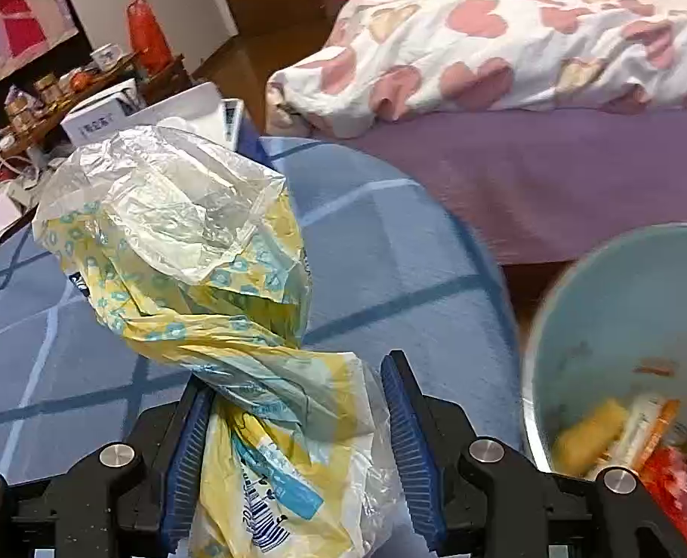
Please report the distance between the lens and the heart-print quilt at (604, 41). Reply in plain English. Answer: The heart-print quilt at (604, 41) lies at roughly 566 millimetres from the camera.
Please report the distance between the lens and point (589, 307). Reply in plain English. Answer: Point (589, 307) lies at roughly 258 millimetres from the camera.
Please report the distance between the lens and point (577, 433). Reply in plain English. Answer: Point (577, 433) lies at roughly 304 millimetres from the camera.
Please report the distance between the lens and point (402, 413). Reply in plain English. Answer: Point (402, 413) lies at roughly 97 millimetres from the camera.
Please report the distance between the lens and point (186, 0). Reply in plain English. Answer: Point (186, 0) lies at roughly 2948 millimetres from the camera.
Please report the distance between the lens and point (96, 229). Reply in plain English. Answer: Point (96, 229) lies at roughly 109 millimetres from the camera.
